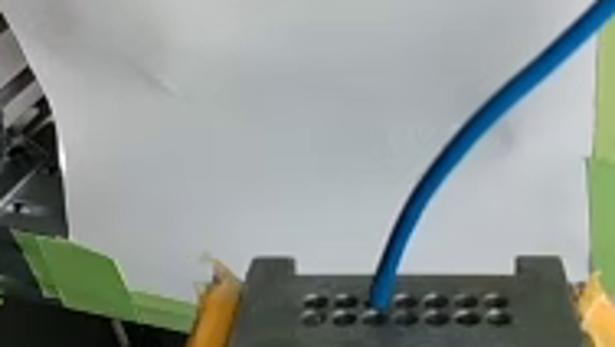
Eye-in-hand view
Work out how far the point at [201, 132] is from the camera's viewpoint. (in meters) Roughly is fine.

Depth: 0.40 m.

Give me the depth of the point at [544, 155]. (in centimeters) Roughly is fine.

31 cm from the camera.

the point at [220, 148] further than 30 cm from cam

yes

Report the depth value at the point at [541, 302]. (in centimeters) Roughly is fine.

That's 12 cm.

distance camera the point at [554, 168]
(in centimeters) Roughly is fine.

It's 31 cm away.

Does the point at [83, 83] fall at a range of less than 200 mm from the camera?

no

